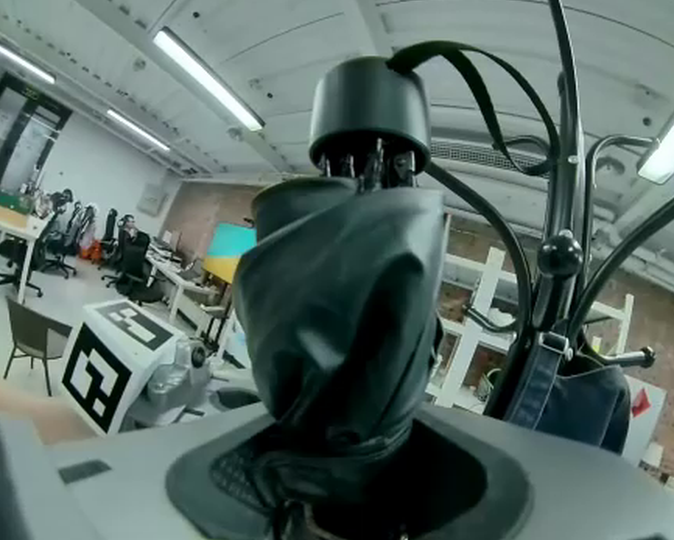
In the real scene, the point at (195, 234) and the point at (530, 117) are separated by 189.0 in, point to point.
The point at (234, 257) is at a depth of 108.5 in.
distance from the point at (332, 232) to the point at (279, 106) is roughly 107.0 in
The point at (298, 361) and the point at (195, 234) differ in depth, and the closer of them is the point at (298, 361).
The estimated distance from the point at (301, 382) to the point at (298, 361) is 0.3 in.
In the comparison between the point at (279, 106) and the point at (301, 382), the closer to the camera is the point at (301, 382).
